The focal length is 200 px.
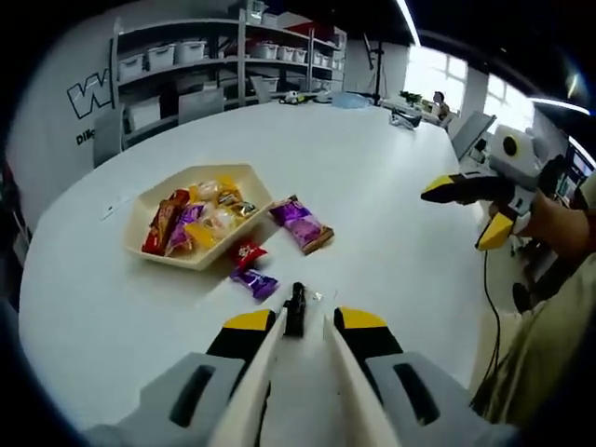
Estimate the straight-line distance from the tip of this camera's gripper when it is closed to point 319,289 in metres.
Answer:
0.059

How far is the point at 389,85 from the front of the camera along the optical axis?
3.824 m

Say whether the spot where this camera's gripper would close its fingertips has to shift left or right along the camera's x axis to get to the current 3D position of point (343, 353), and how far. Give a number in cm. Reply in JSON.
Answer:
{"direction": "right", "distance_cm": 1.8}

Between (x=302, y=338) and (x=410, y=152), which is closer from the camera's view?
(x=302, y=338)

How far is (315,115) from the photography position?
0.817 meters

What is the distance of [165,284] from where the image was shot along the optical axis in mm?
167

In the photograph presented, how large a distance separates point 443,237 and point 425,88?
5.487 m

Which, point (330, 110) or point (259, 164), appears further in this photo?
point (330, 110)

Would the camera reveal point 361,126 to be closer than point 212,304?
No

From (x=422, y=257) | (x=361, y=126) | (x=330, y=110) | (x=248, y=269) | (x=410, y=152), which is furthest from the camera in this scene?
(x=330, y=110)

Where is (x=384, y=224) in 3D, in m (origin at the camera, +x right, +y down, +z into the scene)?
(0.111, 0.002, 0.250)

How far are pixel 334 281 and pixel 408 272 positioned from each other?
3.42 inches

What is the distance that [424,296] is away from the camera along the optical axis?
16.7 centimetres

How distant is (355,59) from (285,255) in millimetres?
5354

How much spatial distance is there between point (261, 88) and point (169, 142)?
1648 mm

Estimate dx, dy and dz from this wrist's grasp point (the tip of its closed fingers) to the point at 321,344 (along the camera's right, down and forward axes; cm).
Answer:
(1.9, 4.8, 1.4)

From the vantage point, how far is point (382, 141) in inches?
21.87

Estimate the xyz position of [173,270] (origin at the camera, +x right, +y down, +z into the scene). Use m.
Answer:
(-0.144, 0.053, 0.182)

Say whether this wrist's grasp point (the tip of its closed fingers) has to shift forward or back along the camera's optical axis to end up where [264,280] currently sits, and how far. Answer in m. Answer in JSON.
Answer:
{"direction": "forward", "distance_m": 0.048}

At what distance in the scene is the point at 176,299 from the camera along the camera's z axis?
0.514ft

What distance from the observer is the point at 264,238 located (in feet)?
0.740

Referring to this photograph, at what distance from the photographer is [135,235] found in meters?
0.185

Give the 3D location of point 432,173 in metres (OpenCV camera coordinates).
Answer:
(0.327, -0.124, 0.403)

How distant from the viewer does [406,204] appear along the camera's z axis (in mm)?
292

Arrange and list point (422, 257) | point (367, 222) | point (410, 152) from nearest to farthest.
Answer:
1. point (422, 257)
2. point (367, 222)
3. point (410, 152)

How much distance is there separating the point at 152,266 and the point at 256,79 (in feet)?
7.260

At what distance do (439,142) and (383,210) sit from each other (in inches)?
31.34
